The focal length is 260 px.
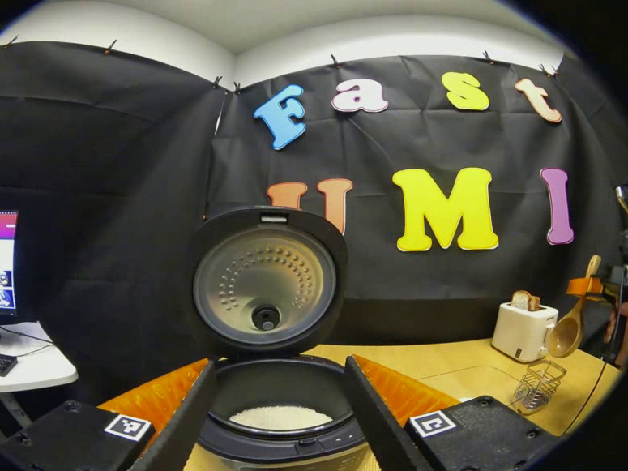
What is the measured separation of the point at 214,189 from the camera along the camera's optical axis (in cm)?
98.1

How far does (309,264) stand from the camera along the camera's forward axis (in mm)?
331

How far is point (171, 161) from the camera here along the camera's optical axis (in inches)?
33.94

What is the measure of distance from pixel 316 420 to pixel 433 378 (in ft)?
1.158

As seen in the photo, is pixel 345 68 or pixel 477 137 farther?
pixel 345 68

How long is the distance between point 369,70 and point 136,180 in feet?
3.384

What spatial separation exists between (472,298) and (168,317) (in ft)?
3.468

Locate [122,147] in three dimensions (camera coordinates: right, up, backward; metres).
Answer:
(-0.662, 0.380, -0.680)

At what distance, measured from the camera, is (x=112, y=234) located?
2.224 ft

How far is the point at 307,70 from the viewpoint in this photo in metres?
0.941

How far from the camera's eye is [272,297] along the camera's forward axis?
1.107 ft

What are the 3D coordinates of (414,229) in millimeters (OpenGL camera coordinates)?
(306, 23, -741)

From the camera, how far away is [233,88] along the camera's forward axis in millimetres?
1094

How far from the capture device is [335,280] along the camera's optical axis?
1.135ft

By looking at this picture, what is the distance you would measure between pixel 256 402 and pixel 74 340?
2.465 ft

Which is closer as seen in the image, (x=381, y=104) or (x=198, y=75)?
(x=381, y=104)

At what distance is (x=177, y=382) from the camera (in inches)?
3.80

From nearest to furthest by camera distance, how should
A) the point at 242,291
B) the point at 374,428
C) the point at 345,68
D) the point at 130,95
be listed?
the point at 374,428 → the point at 242,291 → the point at 130,95 → the point at 345,68

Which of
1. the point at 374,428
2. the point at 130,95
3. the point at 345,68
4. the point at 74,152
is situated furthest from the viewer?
the point at 345,68

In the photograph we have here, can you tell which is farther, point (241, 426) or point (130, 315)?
point (130, 315)

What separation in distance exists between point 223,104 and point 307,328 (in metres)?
1.223

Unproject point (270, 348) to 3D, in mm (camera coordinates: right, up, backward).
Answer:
(-60, -187, -335)

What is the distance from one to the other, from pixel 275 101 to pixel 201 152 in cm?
40.8
